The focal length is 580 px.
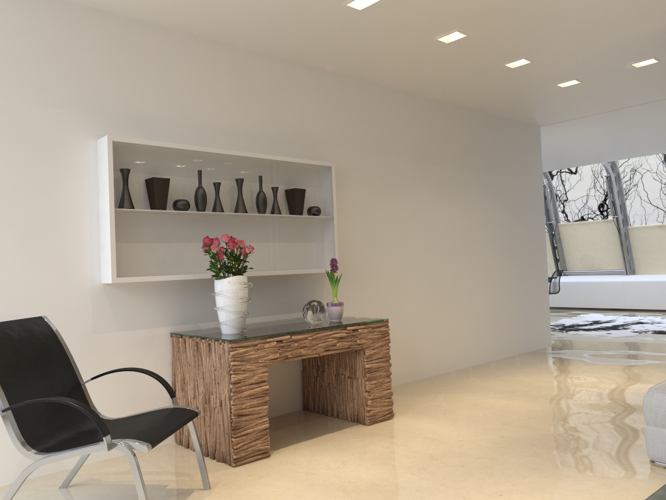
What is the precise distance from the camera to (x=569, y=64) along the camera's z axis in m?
5.22

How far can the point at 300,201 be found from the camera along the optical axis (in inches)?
182

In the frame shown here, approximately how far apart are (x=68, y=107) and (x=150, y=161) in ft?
1.91

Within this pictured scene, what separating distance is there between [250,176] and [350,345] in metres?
1.44

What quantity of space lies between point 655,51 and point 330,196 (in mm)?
3081

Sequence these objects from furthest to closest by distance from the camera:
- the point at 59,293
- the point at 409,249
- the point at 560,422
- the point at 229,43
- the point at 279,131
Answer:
the point at 409,249, the point at 279,131, the point at 229,43, the point at 560,422, the point at 59,293

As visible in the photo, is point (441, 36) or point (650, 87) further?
point (650, 87)

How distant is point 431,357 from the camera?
5897mm

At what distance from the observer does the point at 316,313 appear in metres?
4.06

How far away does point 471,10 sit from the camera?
4.02m

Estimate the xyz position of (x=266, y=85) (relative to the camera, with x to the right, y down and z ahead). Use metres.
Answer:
(-0.53, -1.33, 4.66)

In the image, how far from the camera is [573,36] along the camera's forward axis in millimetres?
4560

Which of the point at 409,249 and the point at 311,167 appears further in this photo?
the point at 409,249

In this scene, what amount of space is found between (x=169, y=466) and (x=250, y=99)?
2721mm

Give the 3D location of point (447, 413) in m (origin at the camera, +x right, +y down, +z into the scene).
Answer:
(0.88, 1.25, 4.42)

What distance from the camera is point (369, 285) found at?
5338 mm

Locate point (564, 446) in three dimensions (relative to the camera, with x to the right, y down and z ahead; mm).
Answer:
(1426, 1206, 3546)

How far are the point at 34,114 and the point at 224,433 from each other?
2231mm

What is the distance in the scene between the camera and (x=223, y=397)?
11.4 ft

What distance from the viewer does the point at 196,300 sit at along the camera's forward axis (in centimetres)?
414

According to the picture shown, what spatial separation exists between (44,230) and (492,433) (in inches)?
124

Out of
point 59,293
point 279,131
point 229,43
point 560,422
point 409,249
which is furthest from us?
point 409,249

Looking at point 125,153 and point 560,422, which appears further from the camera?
point 560,422
